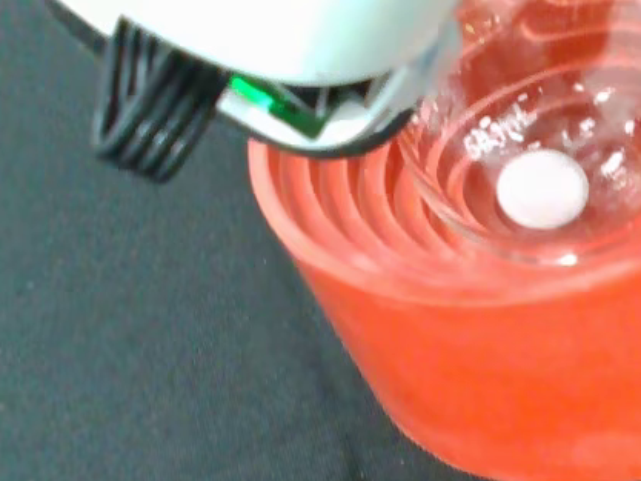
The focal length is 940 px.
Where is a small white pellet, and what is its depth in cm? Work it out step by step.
Pixel: (543, 191)
Endpoints: (495, 189), (587, 189)
Size in pixels = 587 - 495 = 92 px
Actual size ≈ 1.4 cm
Depth = focal length × actual size / size in pixels = 940 × 1.4 / 92 = 14.3 cm
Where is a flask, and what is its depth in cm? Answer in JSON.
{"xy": [563, 137], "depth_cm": 14.6}
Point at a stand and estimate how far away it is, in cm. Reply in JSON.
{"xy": [606, 383], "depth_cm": 13.2}
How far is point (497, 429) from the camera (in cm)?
14.6
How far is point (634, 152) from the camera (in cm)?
14.4
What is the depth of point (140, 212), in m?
0.230
